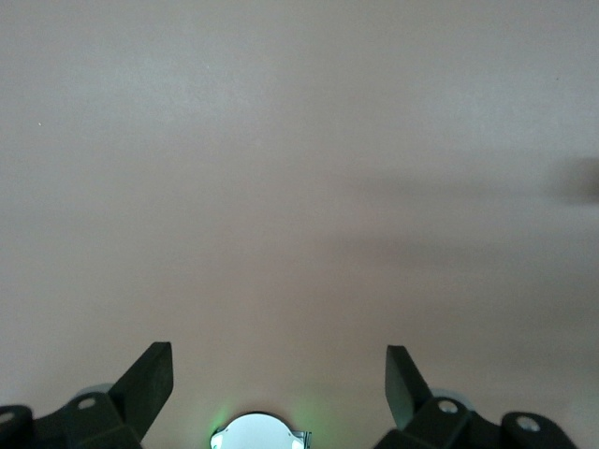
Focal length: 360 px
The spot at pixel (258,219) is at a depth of 62.2 cm.
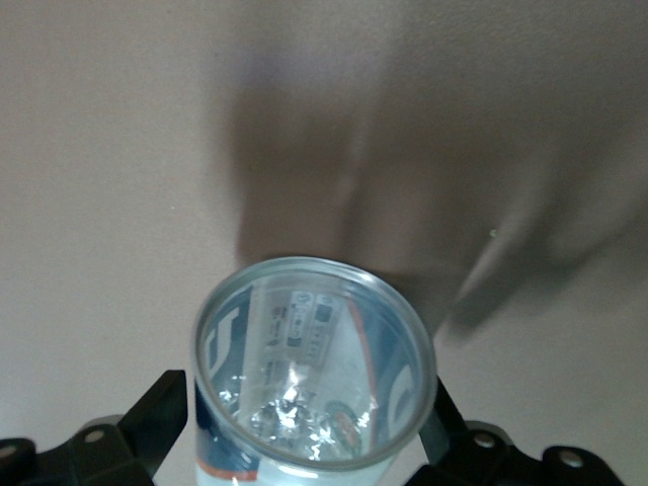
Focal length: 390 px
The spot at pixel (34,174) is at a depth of 15.6 cm.
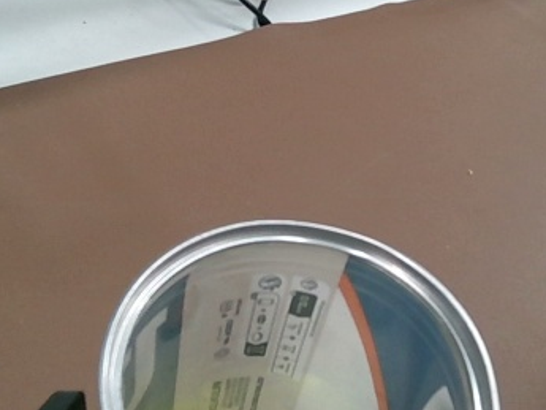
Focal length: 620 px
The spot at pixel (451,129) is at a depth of 56.8 cm.
